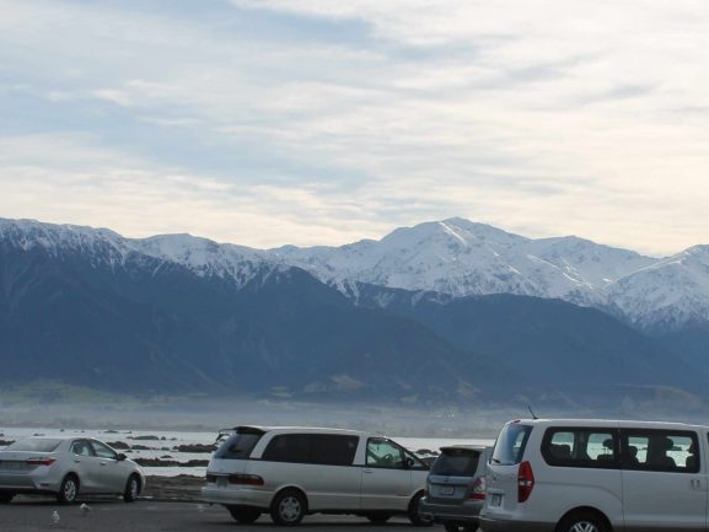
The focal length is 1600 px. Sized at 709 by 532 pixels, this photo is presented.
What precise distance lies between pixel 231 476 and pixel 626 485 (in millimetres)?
11019

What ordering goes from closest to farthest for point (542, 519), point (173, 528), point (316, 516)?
point (542, 519)
point (173, 528)
point (316, 516)

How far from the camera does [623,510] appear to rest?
22760 mm

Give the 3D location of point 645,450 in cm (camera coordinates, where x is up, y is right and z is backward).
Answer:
(-269, 424, -2309)

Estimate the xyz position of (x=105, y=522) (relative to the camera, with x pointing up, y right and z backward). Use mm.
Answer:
(-5014, -4854, -31595)

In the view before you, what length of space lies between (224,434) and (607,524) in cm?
1256

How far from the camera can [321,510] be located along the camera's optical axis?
32211mm

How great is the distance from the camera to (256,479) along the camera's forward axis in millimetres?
31610

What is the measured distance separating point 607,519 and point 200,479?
170 feet

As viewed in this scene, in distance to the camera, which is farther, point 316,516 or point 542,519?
point 316,516

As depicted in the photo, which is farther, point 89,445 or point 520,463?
point 89,445

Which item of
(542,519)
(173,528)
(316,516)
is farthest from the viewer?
(316,516)

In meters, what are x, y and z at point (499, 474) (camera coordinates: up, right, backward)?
(-3.05, 2.11, -23.24)

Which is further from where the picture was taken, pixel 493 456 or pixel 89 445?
pixel 89 445

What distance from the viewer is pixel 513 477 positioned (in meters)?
22.8

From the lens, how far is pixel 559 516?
895 inches

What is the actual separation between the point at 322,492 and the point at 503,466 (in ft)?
30.4

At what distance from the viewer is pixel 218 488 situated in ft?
104

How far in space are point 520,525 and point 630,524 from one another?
5.27 feet

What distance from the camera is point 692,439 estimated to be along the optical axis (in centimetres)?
2334

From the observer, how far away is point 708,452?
76.4 feet

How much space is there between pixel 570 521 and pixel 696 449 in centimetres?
219

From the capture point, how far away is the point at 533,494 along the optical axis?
74.0 ft
